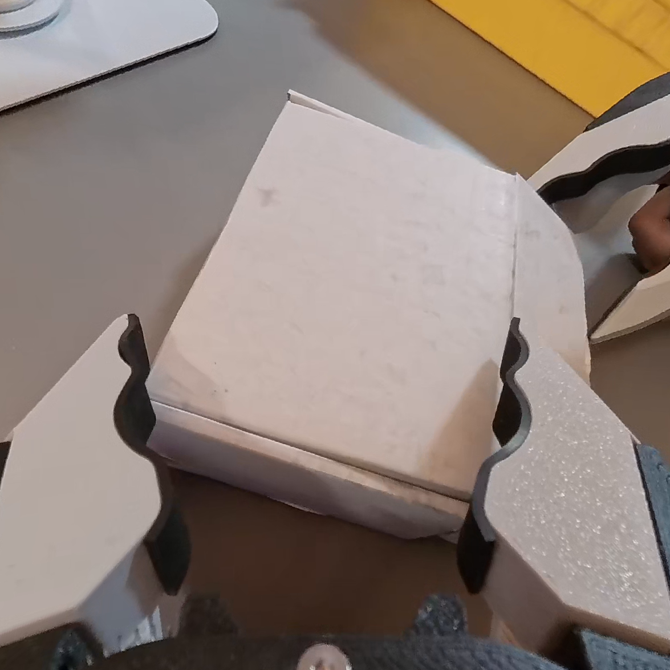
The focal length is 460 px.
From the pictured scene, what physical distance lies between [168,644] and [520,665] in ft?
0.13

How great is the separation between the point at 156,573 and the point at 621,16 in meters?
0.43

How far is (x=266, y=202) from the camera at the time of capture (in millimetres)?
163

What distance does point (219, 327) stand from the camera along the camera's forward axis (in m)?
0.13

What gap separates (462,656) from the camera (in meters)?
0.05

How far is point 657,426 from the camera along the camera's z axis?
0.773ft

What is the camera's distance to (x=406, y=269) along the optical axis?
15.8 cm

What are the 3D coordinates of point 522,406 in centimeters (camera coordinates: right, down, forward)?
(3.9, 1.6, 9.6)

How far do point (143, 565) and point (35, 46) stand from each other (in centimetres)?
29.3

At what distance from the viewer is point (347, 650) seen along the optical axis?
0.165 feet

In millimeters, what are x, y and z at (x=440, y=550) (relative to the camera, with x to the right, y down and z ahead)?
(41, 84, 174)

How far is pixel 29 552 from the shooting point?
0.06m

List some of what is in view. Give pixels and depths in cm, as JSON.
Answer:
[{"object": "white mailer box", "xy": [346, 288], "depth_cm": 15.0}]

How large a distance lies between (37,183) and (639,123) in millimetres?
279

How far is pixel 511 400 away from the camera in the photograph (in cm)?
10.0
